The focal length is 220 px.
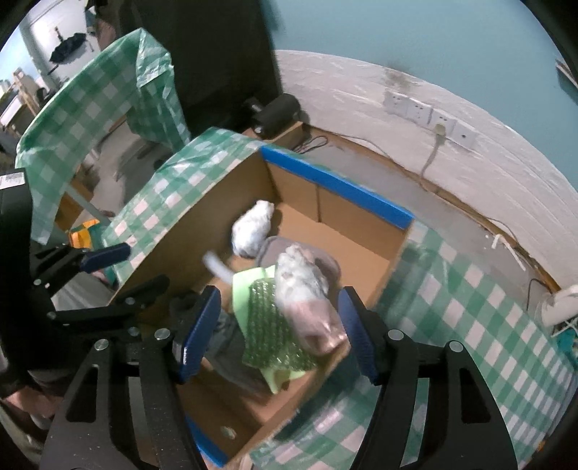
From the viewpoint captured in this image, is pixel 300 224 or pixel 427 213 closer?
pixel 300 224

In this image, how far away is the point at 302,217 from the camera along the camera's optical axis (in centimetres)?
35.3

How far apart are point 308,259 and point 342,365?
139mm

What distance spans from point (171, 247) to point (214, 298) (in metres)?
0.18

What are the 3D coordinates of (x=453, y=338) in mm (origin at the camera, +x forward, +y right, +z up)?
(209, 236, -141)

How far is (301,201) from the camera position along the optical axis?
1.086ft

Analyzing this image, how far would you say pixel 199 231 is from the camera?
11.19 inches

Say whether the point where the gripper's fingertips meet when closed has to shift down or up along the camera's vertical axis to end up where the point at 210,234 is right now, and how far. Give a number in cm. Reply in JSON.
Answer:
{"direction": "up", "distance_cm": 3.6}

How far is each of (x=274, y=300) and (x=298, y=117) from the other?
914 millimetres

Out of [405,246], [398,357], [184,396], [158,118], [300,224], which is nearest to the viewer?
[398,357]

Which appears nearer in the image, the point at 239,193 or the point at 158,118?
the point at 239,193

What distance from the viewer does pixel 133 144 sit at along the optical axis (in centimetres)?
141.1

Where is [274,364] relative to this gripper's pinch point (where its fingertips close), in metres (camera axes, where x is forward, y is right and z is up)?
(0.066, -0.006, -0.093)

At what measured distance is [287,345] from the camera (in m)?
0.20

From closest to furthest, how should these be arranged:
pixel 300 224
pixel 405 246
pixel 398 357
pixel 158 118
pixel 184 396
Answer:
pixel 398 357 < pixel 184 396 < pixel 405 246 < pixel 300 224 < pixel 158 118

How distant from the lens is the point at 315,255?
11.46 inches

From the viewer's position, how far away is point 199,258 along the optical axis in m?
0.31

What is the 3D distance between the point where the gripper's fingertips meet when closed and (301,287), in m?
0.08

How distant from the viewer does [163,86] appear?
0.40m

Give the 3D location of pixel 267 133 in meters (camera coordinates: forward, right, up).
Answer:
(0.842, -0.048, 0.408)

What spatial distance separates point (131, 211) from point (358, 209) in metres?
0.47

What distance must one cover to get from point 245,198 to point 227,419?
0.30 metres

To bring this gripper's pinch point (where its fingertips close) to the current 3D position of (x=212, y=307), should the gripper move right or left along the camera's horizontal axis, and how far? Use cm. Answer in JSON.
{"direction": "left", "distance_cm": 3.3}

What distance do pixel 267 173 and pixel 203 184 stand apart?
17.8cm

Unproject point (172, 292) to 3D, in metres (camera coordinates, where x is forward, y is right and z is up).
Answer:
(0.291, -0.155, -0.085)

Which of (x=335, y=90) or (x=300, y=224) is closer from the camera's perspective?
(x=300, y=224)

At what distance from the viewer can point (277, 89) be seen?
871 mm
